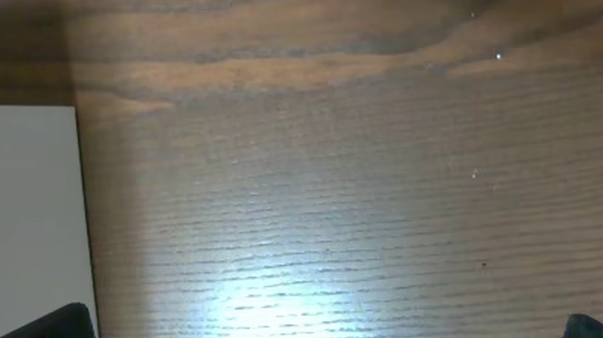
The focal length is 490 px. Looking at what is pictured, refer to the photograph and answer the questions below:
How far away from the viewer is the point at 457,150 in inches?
9.04

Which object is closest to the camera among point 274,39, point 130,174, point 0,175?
point 0,175

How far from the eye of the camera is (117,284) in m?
0.269

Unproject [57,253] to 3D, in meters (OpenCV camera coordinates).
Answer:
(-0.119, 0.042, 0.243)

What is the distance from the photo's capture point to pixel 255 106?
0.245m

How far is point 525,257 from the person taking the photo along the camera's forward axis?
0.751 ft

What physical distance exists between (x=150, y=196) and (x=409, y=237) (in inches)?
5.36

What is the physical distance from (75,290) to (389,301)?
162mm

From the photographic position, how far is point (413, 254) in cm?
23.9

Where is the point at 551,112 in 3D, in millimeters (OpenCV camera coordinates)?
(116, -26, 220)

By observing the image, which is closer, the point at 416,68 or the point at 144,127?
the point at 416,68

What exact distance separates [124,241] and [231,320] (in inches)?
2.81

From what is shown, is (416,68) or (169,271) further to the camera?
(169,271)

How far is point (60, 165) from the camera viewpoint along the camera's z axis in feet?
0.817

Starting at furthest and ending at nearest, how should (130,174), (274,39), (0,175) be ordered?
(130,174) → (274,39) → (0,175)

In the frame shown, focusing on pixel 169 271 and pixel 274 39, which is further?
pixel 169 271

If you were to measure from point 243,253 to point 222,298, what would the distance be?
0.091ft

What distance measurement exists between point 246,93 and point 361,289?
115mm

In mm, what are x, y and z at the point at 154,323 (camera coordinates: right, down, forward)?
(-80, 85, 268)

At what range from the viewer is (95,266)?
0.270 m

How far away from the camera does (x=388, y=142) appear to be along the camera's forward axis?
0.772 ft

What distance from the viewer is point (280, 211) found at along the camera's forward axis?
0.249 m

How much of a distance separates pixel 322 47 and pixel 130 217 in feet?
0.444
